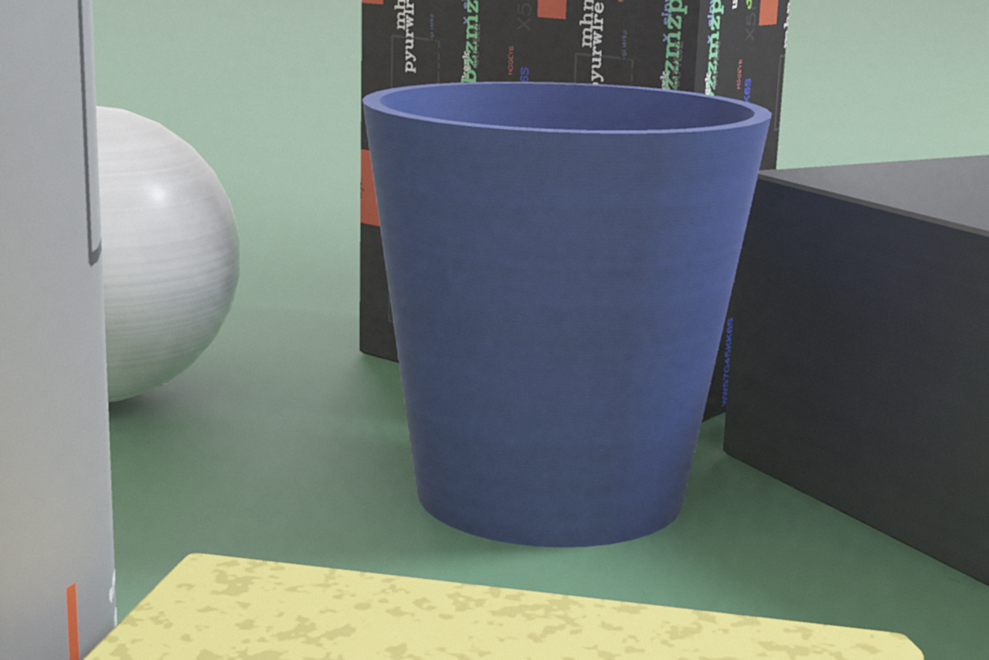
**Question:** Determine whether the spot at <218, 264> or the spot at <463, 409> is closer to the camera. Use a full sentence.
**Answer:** Depth-wise, of the spot at <218, 264> and the spot at <463, 409>, the nearer is the spot at <463, 409>.

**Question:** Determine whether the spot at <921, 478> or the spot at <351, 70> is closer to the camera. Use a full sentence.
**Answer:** Depth-wise, of the spot at <921, 478> and the spot at <351, 70>, the nearer is the spot at <921, 478>.

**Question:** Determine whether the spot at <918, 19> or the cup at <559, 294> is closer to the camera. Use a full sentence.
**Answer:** Depth-wise, of the spot at <918, 19> and the cup at <559, 294>, the nearer is the cup at <559, 294>.

